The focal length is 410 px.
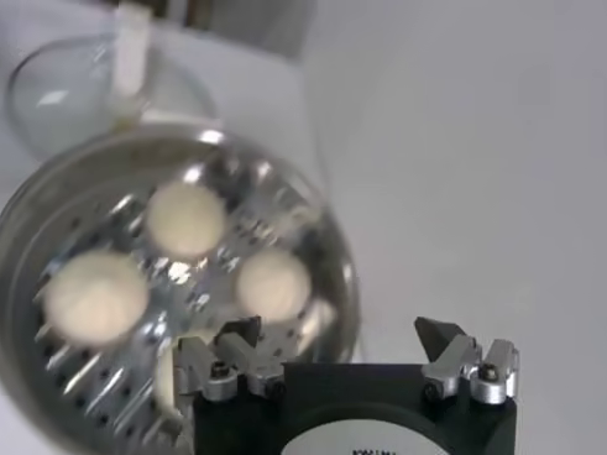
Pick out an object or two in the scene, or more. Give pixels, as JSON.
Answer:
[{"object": "steamer", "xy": [14, 234]}]

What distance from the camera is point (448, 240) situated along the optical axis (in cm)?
46.7

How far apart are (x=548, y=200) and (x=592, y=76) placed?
0.11m

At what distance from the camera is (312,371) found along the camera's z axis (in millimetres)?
163

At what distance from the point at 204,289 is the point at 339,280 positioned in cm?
13.8

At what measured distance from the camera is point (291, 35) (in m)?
0.93

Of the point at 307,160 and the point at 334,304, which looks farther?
the point at 307,160

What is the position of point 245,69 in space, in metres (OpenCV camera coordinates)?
(-0.105, -0.286, 0.753)

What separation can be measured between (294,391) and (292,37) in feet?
3.01

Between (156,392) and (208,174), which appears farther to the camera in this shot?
(208,174)

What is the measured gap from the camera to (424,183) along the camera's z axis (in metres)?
0.51

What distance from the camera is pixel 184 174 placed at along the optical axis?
1.456ft

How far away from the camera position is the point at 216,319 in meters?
0.40

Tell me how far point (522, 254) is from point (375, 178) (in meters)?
0.27

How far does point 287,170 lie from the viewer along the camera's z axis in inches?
18.00

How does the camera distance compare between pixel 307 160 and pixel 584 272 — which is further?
pixel 307 160

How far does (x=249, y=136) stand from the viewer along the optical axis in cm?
68.9

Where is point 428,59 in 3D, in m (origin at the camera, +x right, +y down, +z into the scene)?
(0.158, -0.211, 0.511)
